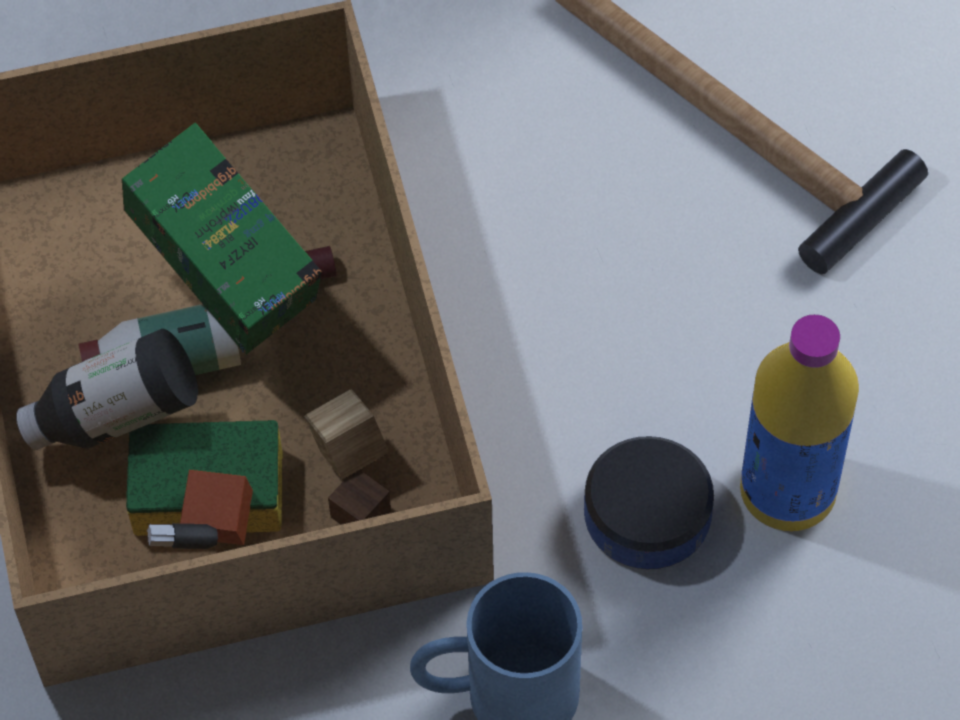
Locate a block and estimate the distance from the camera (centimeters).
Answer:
(218, 504), 176.6 centimeters

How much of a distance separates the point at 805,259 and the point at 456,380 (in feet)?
1.02

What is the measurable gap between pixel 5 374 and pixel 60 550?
143 mm

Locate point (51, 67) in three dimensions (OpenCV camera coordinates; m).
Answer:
(-0.292, -0.199, 1.884)

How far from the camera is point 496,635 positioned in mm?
1766

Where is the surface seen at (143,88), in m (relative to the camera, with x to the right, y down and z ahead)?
(-0.235, -0.189, 1.927)

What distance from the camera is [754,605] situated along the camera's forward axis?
1.81 metres

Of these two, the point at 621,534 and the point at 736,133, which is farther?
the point at 736,133

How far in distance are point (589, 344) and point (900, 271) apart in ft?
0.74

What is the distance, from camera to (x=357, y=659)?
1.79m

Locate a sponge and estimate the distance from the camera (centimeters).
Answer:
(204,451), 182.1 centimeters

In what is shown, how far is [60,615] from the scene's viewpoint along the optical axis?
5.590ft

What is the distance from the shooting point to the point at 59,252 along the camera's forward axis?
6.390 feet

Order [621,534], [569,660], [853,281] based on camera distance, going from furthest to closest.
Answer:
[853,281], [621,534], [569,660]

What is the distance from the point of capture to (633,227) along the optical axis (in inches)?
76.95

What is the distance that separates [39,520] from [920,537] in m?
0.58

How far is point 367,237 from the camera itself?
76.77 inches

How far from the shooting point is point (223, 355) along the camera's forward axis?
1.87m

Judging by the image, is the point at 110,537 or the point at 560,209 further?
the point at 560,209
